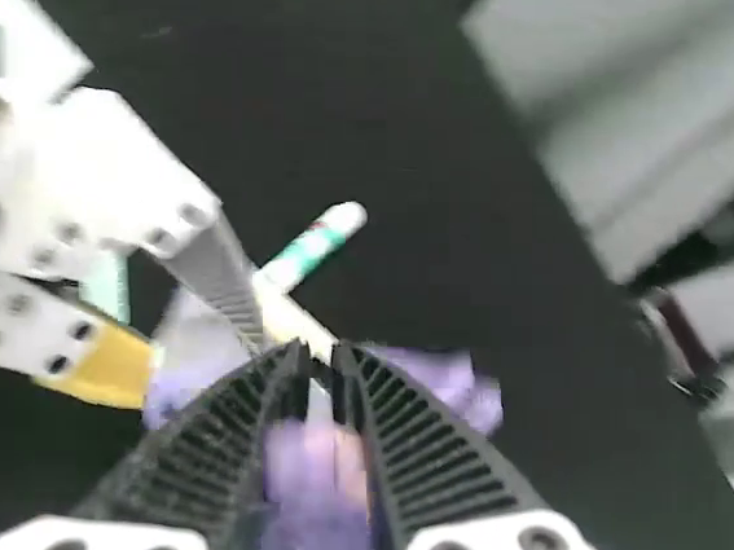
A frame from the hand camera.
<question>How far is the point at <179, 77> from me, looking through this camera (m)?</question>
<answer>Estimated at 0.384 m.</answer>
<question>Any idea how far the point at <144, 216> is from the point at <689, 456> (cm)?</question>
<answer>That's roughly 49.7 cm.</answer>
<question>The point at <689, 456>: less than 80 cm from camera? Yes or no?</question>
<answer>Yes</answer>
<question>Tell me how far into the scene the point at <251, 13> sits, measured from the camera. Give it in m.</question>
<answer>Somewhere near 0.436 m.</answer>
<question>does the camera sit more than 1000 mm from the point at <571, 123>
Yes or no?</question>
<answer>No</answer>
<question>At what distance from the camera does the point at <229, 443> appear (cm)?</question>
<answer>It's roughly 9.5 cm from the lens.</answer>
